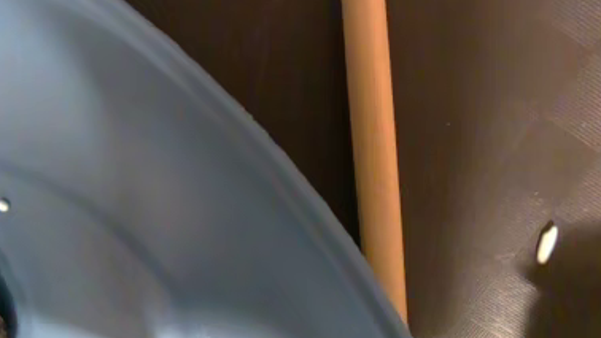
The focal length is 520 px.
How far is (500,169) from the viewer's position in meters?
0.09

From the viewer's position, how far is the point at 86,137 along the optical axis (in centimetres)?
8.6

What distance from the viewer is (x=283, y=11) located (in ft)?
0.29

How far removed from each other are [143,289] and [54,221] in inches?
0.84

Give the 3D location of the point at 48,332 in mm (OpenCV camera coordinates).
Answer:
(-52, 34, 101)

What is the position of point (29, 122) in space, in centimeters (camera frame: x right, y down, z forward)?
(-4.8, -0.8, 8.9)

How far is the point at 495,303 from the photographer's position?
9.6cm

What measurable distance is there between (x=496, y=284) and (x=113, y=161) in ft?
0.24

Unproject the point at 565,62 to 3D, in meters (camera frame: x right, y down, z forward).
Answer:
(0.043, -0.017, 0.087)

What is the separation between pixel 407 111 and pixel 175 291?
0.05 m

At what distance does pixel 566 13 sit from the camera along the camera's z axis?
86mm

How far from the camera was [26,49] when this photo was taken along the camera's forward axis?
0.271 ft

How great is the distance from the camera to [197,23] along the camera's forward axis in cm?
9.1

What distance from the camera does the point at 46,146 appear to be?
0.09 m

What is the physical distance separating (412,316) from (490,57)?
0.158ft

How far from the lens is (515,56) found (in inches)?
3.46

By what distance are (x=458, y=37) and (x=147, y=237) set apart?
0.208 feet
